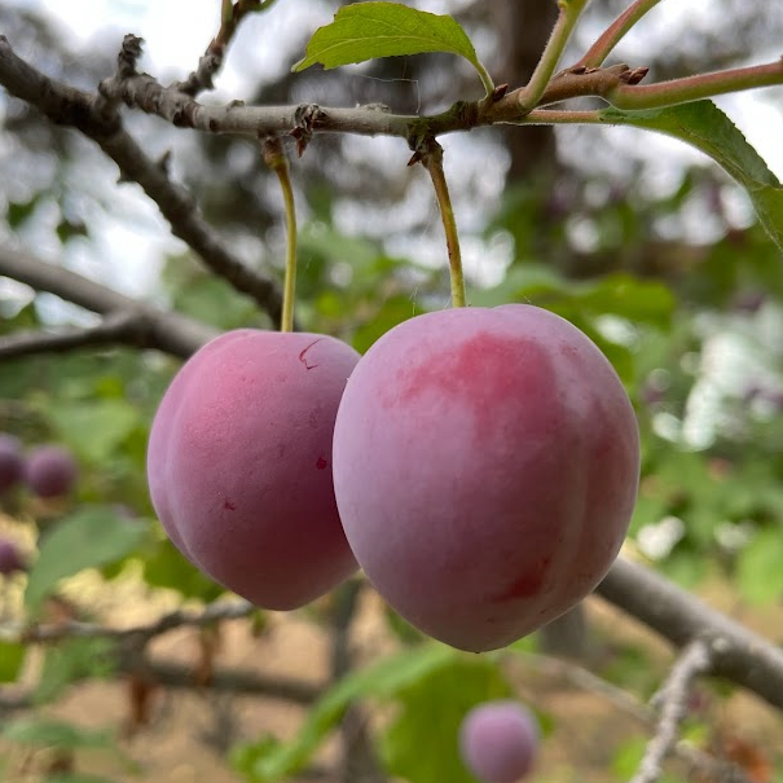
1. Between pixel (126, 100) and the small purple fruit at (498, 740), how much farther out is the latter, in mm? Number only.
218
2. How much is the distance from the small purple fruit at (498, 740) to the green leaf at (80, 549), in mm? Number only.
195
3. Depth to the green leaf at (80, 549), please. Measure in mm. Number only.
437
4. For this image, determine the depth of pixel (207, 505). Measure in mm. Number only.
269
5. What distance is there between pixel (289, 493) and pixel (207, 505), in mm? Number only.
19
